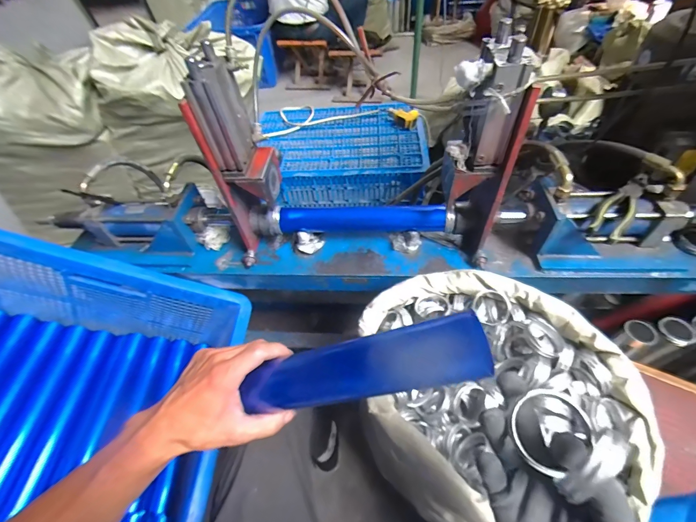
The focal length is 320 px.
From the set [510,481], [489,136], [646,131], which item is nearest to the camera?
[510,481]

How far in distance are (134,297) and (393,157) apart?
0.83 m

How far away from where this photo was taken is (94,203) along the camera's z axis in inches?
26.08

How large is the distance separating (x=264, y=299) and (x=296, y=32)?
189.4 cm

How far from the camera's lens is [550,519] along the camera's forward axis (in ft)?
0.84

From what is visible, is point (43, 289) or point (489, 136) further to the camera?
point (43, 289)

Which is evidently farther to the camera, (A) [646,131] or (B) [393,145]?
(B) [393,145]

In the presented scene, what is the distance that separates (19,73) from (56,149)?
224 millimetres

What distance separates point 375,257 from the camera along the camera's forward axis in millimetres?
660

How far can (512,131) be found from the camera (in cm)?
43.6

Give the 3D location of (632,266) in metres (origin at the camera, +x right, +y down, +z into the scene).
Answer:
(0.525, 0.010, 0.594)

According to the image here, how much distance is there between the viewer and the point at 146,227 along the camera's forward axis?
673 millimetres

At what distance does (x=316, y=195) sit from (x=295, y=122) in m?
0.35

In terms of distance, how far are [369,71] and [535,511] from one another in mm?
573

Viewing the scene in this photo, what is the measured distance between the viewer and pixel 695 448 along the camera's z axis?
0.58m

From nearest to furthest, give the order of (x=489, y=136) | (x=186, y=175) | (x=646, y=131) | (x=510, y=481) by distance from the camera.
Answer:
(x=510, y=481), (x=489, y=136), (x=646, y=131), (x=186, y=175)

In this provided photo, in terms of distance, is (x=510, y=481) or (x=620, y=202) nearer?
(x=510, y=481)

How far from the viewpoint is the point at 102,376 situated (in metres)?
0.82

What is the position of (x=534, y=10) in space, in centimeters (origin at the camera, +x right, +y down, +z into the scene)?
(118.0, -158.3, 203.3)

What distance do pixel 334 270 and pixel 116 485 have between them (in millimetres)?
435

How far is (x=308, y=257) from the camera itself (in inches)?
26.56

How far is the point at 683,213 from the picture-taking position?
21.34 inches

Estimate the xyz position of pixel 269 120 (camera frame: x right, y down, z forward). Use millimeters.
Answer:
(-316, -565, 1293)
